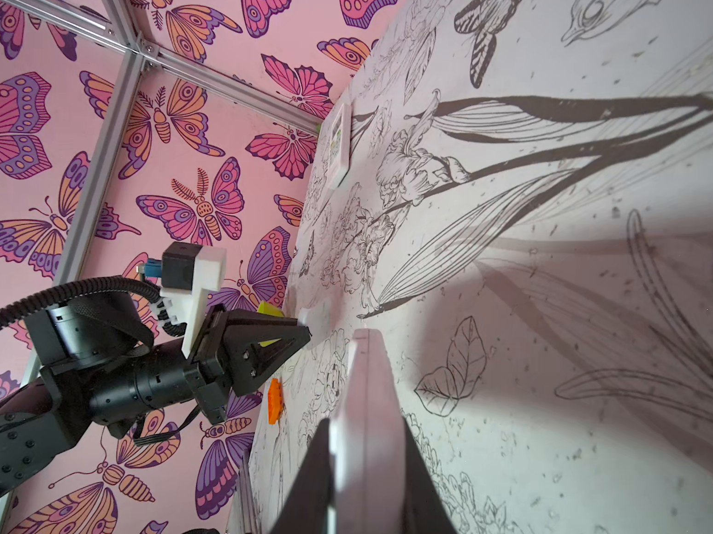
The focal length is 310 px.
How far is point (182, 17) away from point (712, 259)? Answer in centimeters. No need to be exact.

75 cm

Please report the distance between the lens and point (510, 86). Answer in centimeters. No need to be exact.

18 cm

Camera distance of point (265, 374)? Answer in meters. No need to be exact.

0.31 m

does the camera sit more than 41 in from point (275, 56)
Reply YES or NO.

NO

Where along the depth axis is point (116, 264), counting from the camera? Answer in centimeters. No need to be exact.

62 cm

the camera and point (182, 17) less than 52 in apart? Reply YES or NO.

YES

